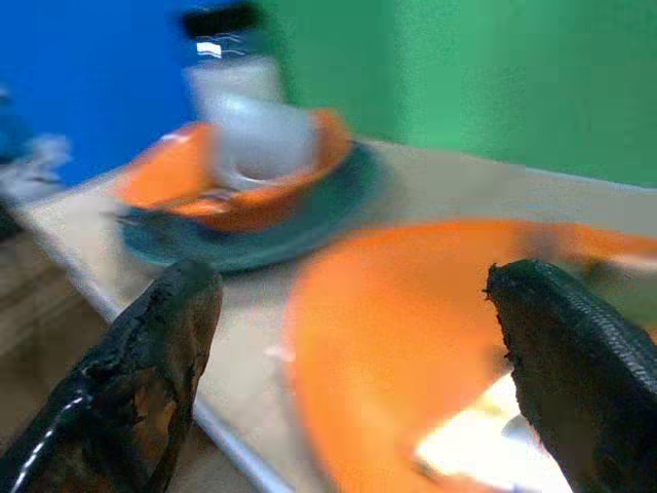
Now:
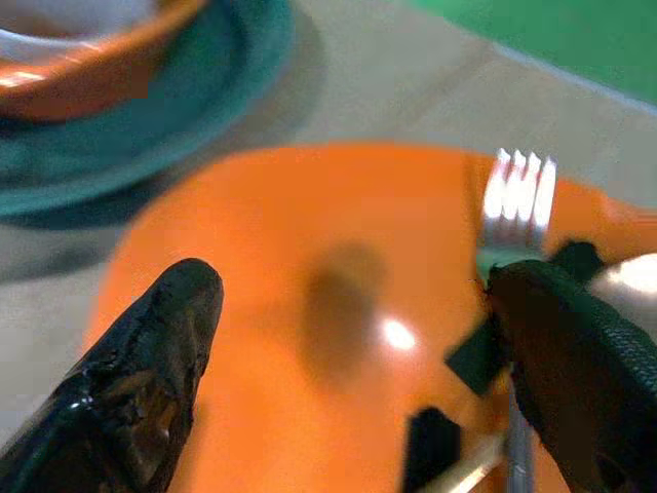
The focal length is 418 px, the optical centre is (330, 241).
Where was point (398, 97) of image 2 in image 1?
[454, 200]
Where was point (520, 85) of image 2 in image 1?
[537, 186]
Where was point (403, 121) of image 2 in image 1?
[459, 212]
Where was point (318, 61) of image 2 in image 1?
[398, 187]
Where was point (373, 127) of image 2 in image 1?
[439, 217]
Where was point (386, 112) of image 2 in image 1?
[447, 209]
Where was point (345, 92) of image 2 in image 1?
[418, 201]
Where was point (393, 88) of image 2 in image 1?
[450, 196]
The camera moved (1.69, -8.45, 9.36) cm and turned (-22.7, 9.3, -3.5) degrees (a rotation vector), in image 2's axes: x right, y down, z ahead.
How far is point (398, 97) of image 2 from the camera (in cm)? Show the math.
In image 1: (454, 200)
Lens distortion: small
Without the rotation = (454, 200) rotated by (22.7, -9.3, 3.5) degrees = (401, 28)
Shift in y = 28 - 97 = -69 px
Pixels from centre = 28 - 241 = -213 px
Depth = (focal length * move down - pixels from centre * move ahead) / shift = (418 * (-8.45) - (-213) * 9.36) / (-69) = (-3532.1 - (-1993.68)) / (-69) = -1538.42 / (-69) = 22.3 cm
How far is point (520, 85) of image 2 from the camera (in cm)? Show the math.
In image 1: (537, 186)
Lens distortion: small
Without the rotation = (537, 186) rotated by (22.7, -9.3, 3.5) degrees = (487, 21)
Shift in y = 21 - 85 = -64 px
Pixels from centre = 21 - 241 = -220 px
Depth = (focal length * move down - pixels from centre * move ahead) / shift = (418 * (-8.45) - (-220) * 9.36) / (-64) = (-3532.1 - (-2059.2)) / (-64) = -1472.9 / (-64) = 23.0 cm
